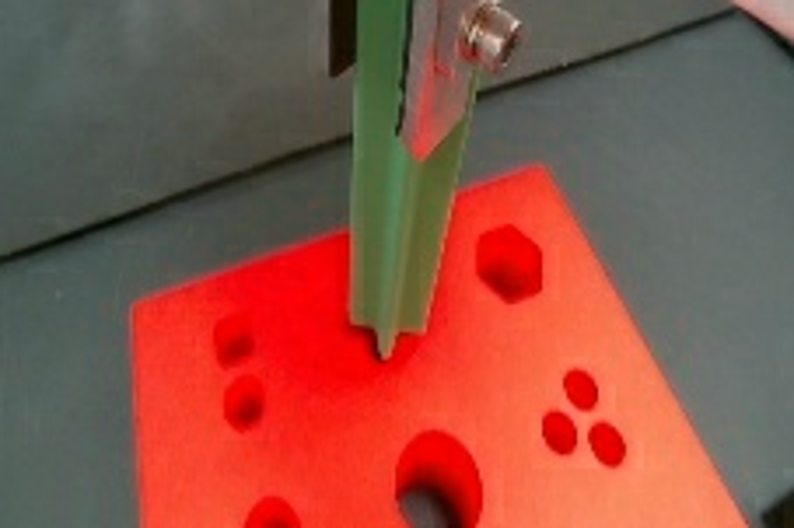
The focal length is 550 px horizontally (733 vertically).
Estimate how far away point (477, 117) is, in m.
0.403
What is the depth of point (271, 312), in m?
0.265
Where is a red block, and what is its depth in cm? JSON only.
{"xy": [585, 501], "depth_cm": 22.0}
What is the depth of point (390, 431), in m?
0.235
